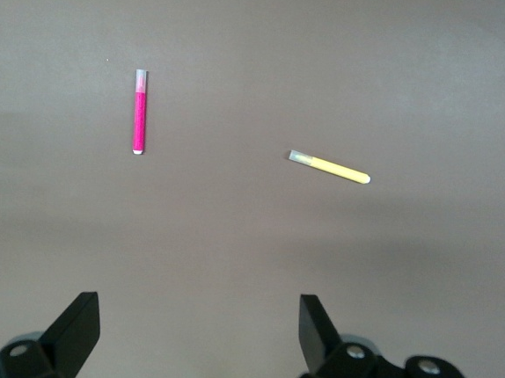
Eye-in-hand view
Which way should the end effector shift to line up with the magenta pen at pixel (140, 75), left or right? Format: JSON -> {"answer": "left"}
How far from the camera would you say the magenta pen is (centimetres)? Format: JSON -> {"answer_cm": 53.3}
According to the camera on the gripper, do we move up or down to point at the magenta pen? Format: JSON -> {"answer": "up"}
